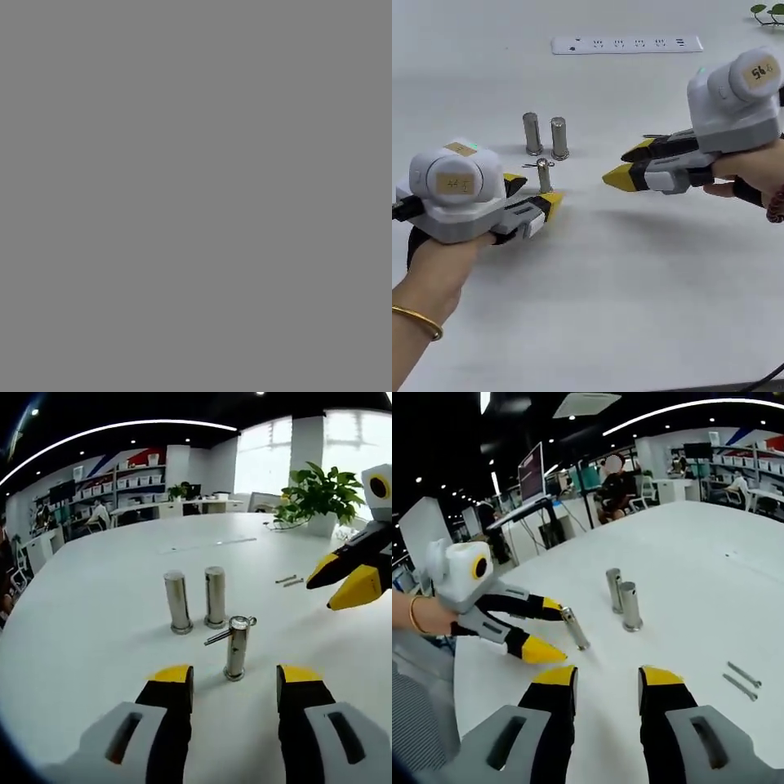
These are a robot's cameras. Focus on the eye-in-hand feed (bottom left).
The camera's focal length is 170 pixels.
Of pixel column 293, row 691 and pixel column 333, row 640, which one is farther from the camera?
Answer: pixel column 333, row 640
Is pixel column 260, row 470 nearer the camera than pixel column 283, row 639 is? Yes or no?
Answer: no
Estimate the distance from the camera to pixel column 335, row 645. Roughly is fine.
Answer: 141 mm
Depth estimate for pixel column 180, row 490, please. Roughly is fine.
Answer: 2963 mm
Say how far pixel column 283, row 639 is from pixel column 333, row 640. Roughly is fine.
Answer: 66 mm
